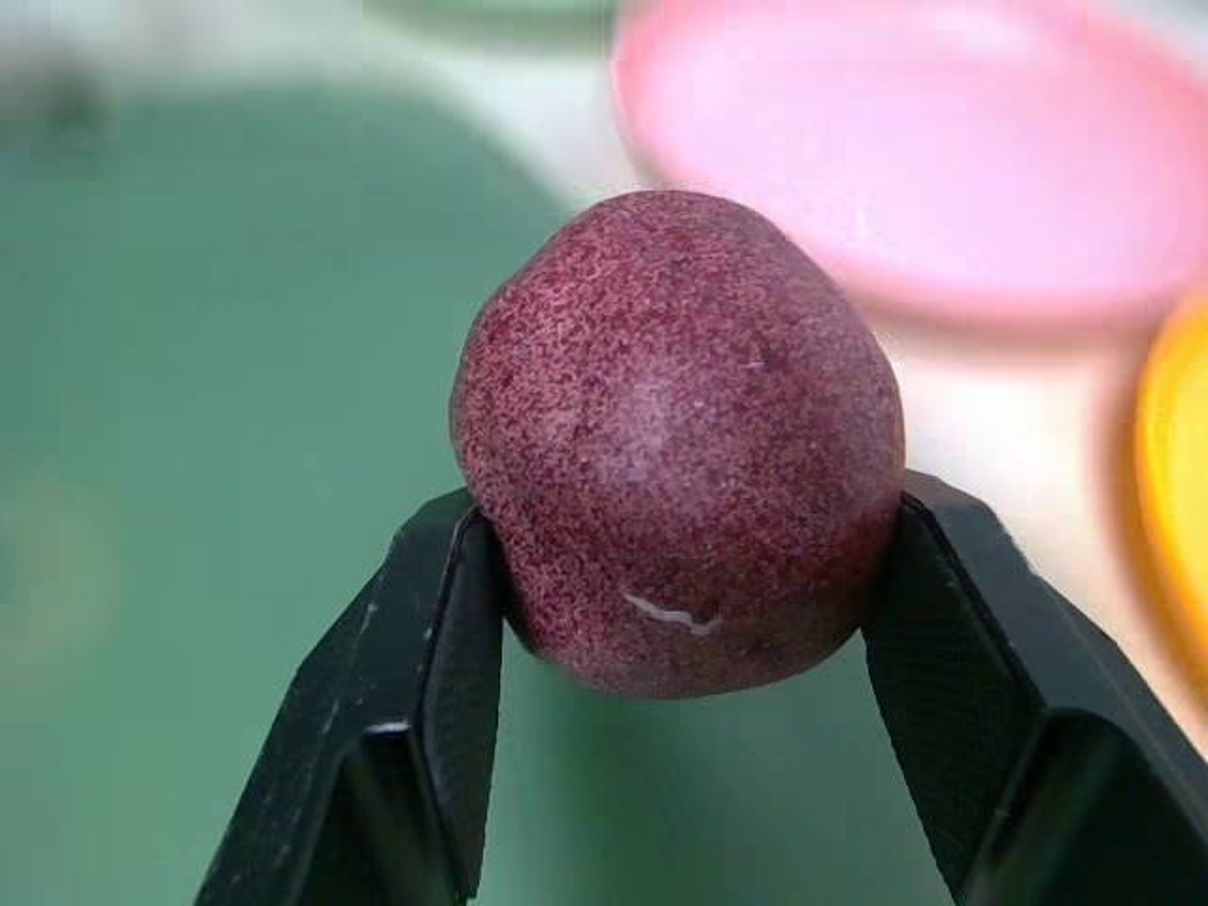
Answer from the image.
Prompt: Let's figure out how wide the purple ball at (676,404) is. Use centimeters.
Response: 4.6 centimeters

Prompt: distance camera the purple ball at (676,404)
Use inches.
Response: 2.8 inches

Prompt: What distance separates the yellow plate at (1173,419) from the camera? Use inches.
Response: 6.9 inches

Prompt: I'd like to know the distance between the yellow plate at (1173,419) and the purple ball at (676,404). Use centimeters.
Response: 16.8 centimeters

